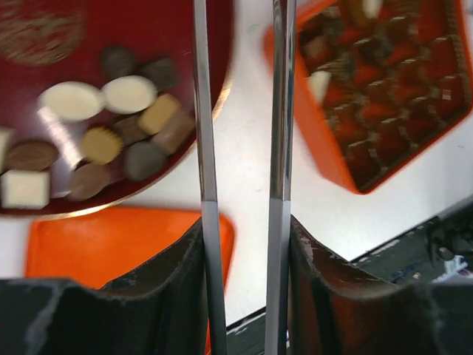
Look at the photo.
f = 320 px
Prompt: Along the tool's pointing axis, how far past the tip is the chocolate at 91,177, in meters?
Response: 0.085 meters forward.

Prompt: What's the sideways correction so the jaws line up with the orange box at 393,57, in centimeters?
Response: For the orange box at 393,57: 14.9 centimeters right.

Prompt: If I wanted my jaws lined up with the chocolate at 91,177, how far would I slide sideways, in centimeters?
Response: Best guess: 12.8 centimeters left.

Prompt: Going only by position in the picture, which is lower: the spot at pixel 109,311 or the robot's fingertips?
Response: In the picture, the spot at pixel 109,311 appears lower than the robot's fingertips.

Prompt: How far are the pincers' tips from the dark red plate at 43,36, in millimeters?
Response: Distance is 212 millimeters.

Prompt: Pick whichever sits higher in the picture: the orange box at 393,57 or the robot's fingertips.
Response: The orange box at 393,57 is higher in the picture.

